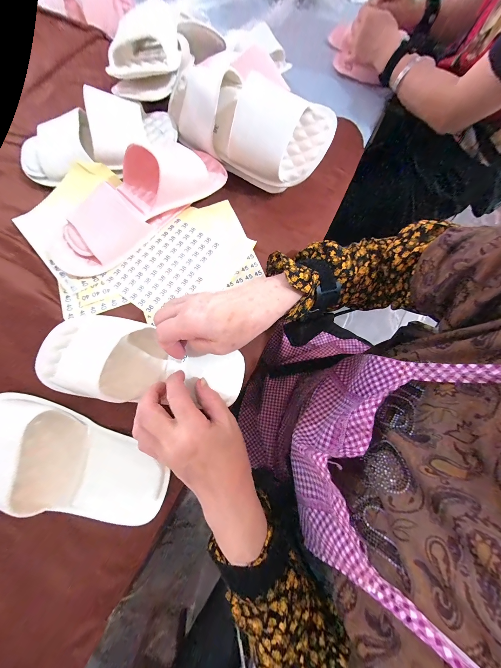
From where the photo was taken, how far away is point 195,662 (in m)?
0.678

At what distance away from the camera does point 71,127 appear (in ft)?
1.058

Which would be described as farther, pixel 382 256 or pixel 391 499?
pixel 382 256

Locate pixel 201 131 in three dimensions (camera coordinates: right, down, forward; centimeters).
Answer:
(-7.3, -30.2, 33.7)

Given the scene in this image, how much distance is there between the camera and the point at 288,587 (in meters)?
0.210

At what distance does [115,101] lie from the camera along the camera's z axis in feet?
1.071

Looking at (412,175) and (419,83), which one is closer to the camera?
(419,83)

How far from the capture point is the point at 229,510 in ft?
0.678

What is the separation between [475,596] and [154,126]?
0.595m

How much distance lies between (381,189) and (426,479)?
0.853 m

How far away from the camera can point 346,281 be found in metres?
0.263

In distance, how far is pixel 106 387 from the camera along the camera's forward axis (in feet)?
0.798

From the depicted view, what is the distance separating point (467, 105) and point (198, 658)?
1.587 m

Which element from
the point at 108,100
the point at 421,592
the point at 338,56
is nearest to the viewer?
the point at 421,592

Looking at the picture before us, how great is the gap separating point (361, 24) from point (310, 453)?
904mm

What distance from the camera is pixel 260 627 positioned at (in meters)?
0.192

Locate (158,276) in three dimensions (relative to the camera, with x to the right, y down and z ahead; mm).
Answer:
(-125, -78, 310)

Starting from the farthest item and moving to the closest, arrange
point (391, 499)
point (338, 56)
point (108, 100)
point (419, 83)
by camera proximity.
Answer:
1. point (338, 56)
2. point (419, 83)
3. point (108, 100)
4. point (391, 499)

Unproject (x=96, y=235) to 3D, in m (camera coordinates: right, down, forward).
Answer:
(-0.209, -0.134, 0.307)

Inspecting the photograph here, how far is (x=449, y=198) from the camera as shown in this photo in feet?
2.243

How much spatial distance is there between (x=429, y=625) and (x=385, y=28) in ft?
3.123

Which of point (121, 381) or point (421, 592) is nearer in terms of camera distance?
point (421, 592)

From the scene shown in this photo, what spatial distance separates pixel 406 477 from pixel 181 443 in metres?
0.187
